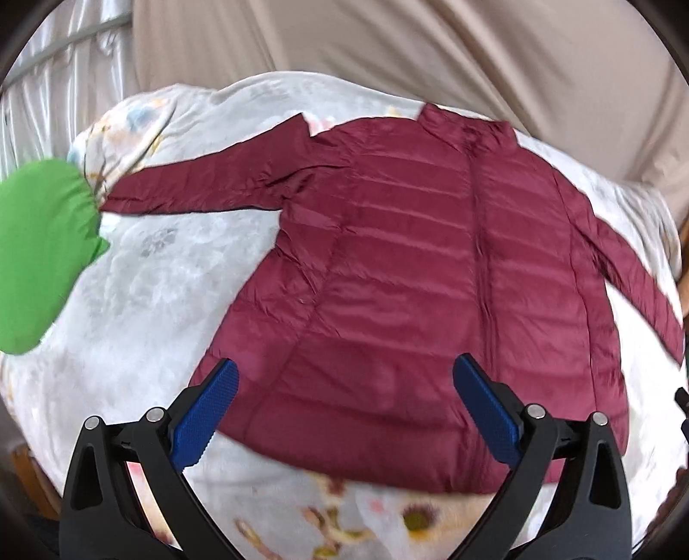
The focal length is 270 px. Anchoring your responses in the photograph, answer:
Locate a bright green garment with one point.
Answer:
[43, 254]

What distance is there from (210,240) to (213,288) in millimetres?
86

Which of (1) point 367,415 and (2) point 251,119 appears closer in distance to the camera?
(1) point 367,415

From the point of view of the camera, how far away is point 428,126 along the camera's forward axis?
0.428 metres

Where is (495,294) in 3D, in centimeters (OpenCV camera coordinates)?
(18.0, 1.4, 28.4)

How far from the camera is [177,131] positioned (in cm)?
47.1

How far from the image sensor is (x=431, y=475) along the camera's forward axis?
0.172m

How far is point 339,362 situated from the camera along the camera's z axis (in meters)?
0.237

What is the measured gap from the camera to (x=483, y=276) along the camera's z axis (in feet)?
0.979

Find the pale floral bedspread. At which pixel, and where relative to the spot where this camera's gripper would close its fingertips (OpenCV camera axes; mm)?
[142,302], offset (-272, -8, 151)

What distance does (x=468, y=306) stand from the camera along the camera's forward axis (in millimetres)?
272

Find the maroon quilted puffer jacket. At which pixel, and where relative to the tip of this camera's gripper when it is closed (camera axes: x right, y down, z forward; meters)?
(414, 276), offset (0.078, -0.042, 0.162)

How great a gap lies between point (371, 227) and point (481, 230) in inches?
6.44

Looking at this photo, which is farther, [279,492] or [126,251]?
[126,251]

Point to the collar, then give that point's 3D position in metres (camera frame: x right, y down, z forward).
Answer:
(467, 123), at (0.248, -0.321, 0.426)

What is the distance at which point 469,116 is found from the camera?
47.6 cm

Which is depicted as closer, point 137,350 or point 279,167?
point 137,350

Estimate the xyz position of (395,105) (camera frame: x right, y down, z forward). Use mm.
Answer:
(117, -410, 509)

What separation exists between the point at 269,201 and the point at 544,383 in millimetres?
439

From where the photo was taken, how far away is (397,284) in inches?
11.26

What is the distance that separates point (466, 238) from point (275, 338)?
0.271 meters
